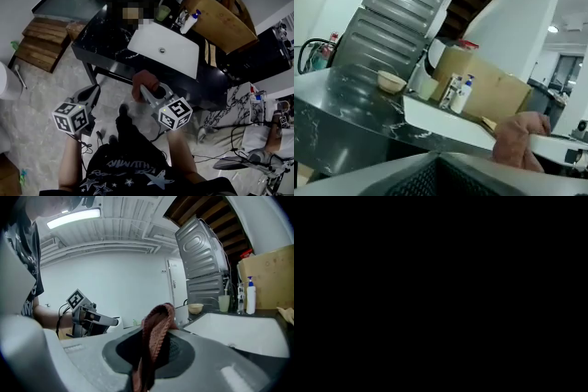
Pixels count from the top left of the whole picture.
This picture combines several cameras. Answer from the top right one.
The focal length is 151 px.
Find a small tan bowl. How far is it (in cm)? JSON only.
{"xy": [391, 81], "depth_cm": 53.3}
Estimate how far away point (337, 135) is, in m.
0.248
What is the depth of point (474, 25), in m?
2.588
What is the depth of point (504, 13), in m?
1.756
